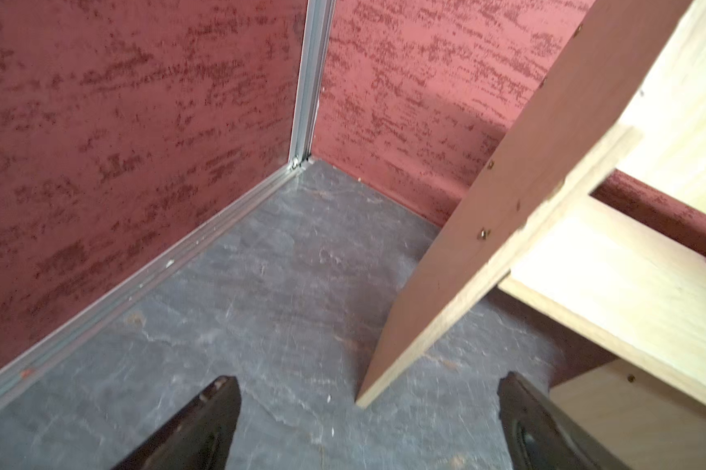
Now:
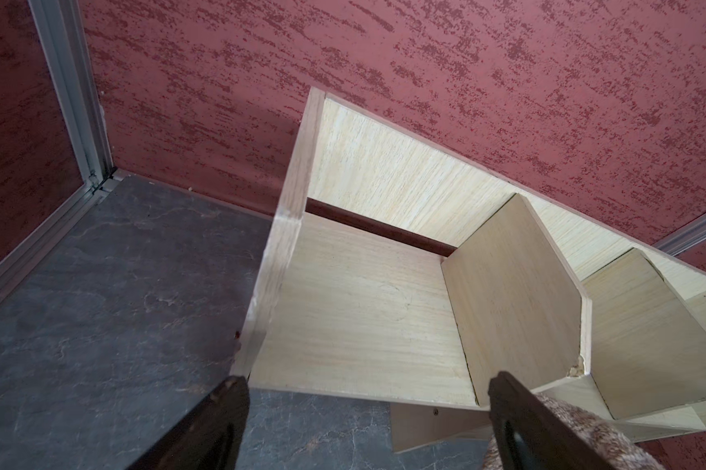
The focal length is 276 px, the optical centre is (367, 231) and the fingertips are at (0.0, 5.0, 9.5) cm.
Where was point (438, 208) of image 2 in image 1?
out of view
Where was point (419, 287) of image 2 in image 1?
[687, 277]
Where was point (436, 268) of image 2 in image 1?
[704, 268]
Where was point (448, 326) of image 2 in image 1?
out of view
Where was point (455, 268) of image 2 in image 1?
out of view
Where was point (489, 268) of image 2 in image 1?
out of view
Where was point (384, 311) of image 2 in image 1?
[649, 281]
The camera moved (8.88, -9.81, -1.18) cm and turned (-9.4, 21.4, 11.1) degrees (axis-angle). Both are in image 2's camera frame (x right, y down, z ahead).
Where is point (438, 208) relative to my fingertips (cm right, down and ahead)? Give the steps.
Match in image 1: out of view, so can't triangulate
Depth by eye: about 25.7 cm
Right of the camera = (x - centre x) * depth / focal length = (438 - 367) * 25.7 / 276 = 6.6 cm
Down from the camera = (y - centre y) * depth / focal length = (208 - 231) * 25.7 / 276 = -2.1 cm
From the fingertips = (right, down, depth) - fingertips = (6.6, -2.1, 25.7) - (0.0, 5.0, 9.5) = (6.6, -7.1, 16.2) cm
If I closed now, would that point be between the fingertips? no
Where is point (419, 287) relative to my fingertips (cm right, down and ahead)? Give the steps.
Match in image 1: (687, 277)
Lens distortion: small
Without the rotation = (687, 277) rotated by (9.4, -21.4, -11.1) degrees = (512, 187)
Shift in y = 187 - 287 = -100 px
Pixels from centre = 187 - 231 = -44 px
Depth = (focal length * move down - pixels from centre * move ahead) / shift = (276 * (-9.81) - (-44) * (-1.18)) / (-100) = (-2707.56 - 51.92) / (-100) = -2759.48 / (-100) = 27.6 cm
Right of the camera: about 5.2 cm
Down from the camera: about 5.3 cm
From the fingertips = (right, down, depth) - fingertips = (5.2, 5.3, 27.6) - (0.0, 5.0, 9.5) = (5.2, 0.3, 18.1) cm
If I closed now, would that point be between the fingertips? no
